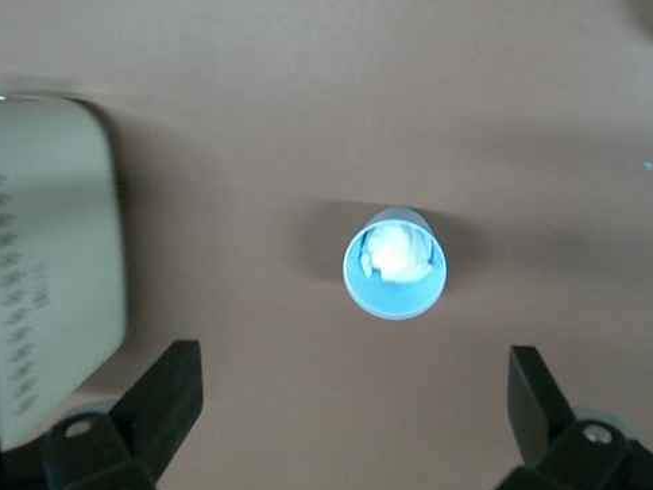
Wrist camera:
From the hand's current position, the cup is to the right.
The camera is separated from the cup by forty-two centimetres.
